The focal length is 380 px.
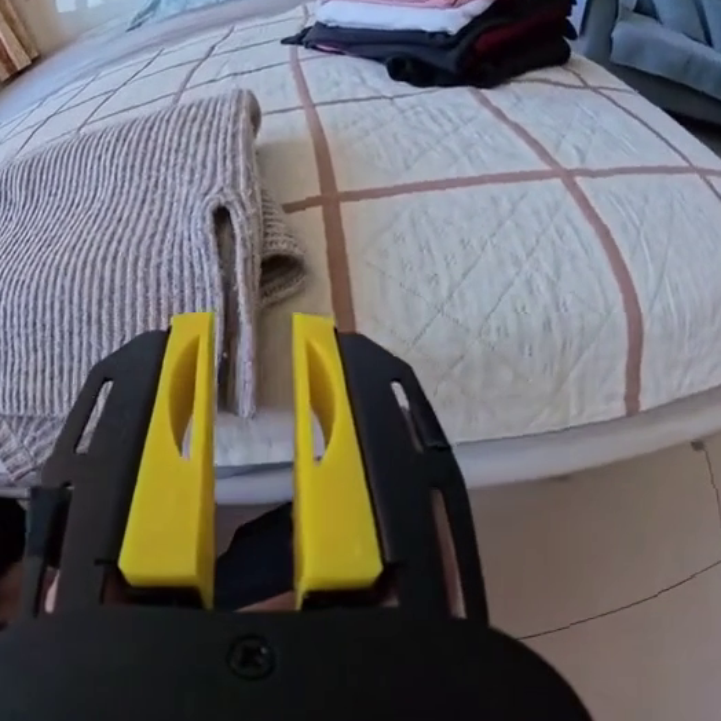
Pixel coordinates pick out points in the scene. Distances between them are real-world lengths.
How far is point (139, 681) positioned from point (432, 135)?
39.0 cm

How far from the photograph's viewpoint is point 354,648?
0.046 meters

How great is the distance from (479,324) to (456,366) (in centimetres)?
2.9

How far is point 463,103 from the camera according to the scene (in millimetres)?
360

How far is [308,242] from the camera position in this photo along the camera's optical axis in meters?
0.257

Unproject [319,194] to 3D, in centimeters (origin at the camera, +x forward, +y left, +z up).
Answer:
(28.1, 2.7, 12.8)

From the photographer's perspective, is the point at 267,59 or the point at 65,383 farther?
the point at 267,59

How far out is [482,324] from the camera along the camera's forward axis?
0.746 ft

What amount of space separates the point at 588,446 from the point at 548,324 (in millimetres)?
113

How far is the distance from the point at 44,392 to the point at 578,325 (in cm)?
35.0

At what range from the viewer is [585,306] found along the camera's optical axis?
0.226 m

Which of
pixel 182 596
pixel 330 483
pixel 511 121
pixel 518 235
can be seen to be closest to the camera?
pixel 182 596

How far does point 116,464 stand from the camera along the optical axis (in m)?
0.064

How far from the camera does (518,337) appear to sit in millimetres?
226

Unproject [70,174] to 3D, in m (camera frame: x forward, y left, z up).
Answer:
(0.255, 0.250, 0.175)

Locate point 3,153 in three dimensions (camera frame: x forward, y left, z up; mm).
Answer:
(505, 723, 467)

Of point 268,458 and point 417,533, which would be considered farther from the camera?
point 268,458

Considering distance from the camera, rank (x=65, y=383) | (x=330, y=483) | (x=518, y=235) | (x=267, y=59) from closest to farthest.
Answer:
1. (x=330, y=483)
2. (x=65, y=383)
3. (x=518, y=235)
4. (x=267, y=59)

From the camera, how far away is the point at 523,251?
0.241m

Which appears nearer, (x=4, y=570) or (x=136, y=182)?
(x=136, y=182)

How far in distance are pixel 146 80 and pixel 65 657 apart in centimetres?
87.1

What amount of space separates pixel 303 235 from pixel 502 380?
161 millimetres

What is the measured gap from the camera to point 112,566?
5.0cm
